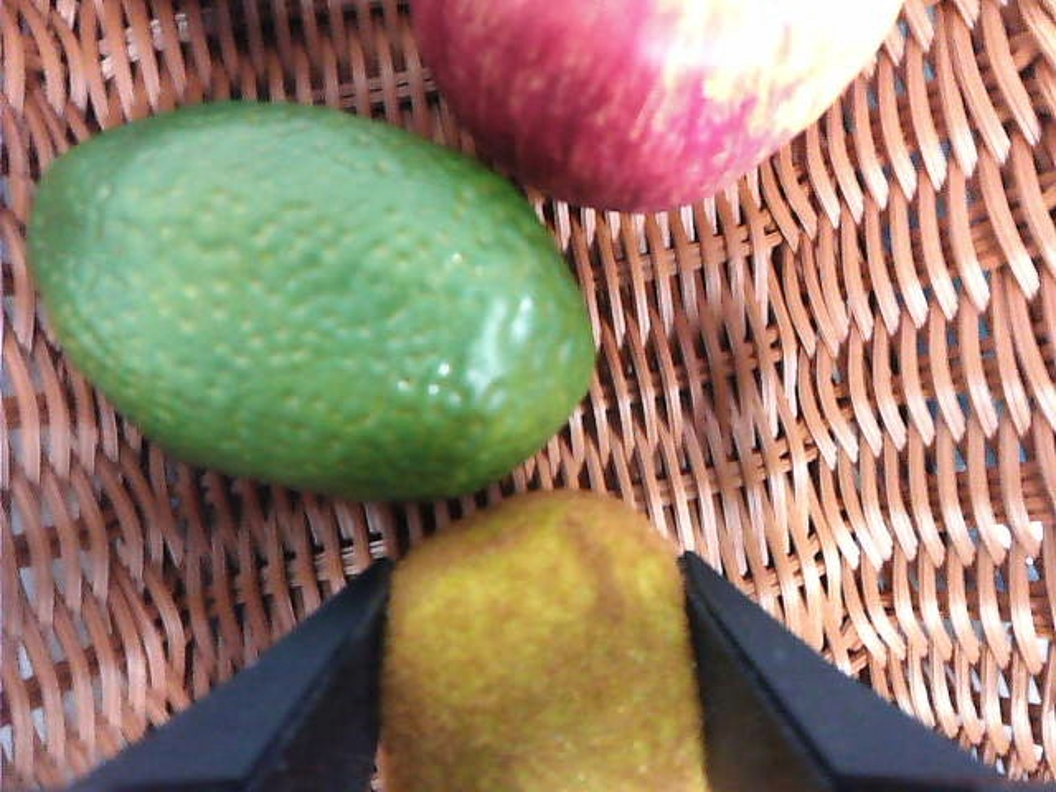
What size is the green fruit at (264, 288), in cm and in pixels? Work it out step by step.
Real span ≈ 8.1 cm
Edges: (30, 240), (593, 356)
Span in pixels = √((593 − 30)² + (356 − 240)²) = 575 px
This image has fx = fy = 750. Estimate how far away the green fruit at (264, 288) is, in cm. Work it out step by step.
Distance = focal length × real span / span in pixels = 750 × 8.1 / 575 = 10.6 cm
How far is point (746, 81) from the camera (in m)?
0.095
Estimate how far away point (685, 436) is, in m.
0.155
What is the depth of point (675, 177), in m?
0.106
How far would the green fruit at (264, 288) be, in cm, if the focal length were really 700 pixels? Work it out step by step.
Distance = focal length × real span / span in pixels = 700 × 8.1 / 575 = 9.9 cm
